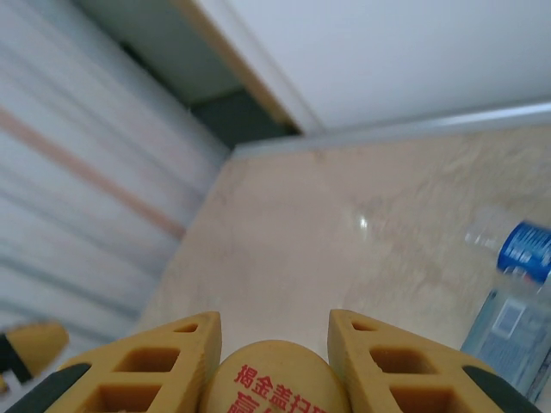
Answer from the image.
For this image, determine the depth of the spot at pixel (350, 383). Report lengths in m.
0.070
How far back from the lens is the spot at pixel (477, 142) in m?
0.473
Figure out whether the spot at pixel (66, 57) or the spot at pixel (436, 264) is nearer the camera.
spot at pixel (436, 264)
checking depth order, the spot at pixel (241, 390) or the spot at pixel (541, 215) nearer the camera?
spot at pixel (241, 390)
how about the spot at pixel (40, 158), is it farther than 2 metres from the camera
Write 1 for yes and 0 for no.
0
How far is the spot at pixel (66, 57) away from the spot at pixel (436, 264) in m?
0.792
